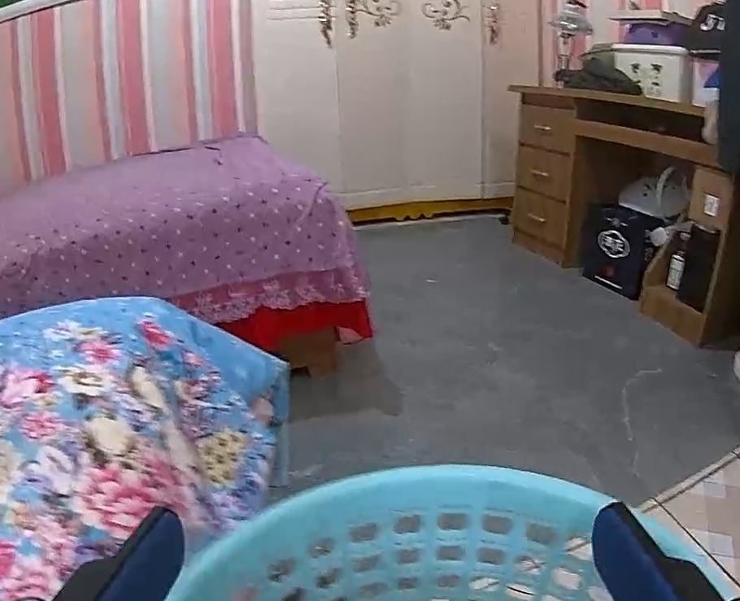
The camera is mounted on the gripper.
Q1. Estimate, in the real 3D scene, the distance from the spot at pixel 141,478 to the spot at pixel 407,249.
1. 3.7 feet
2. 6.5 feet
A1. 2

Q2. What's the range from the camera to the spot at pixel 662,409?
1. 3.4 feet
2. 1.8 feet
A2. 1

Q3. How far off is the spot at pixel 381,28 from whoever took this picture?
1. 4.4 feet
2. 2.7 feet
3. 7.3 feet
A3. 3

